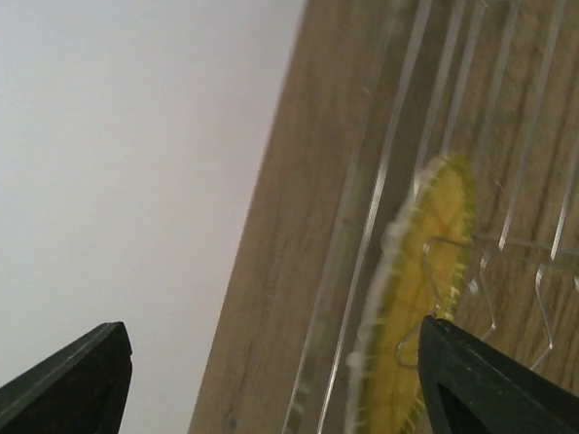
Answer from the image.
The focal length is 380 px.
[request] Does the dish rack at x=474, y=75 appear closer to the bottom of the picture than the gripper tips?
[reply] no
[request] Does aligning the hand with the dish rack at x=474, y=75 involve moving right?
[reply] yes
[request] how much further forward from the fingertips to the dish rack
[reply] 10.8 inches
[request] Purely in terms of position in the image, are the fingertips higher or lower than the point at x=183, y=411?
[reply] higher
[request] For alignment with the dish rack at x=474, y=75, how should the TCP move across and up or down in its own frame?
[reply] 6.9 inches to the right, then 1.4 inches up
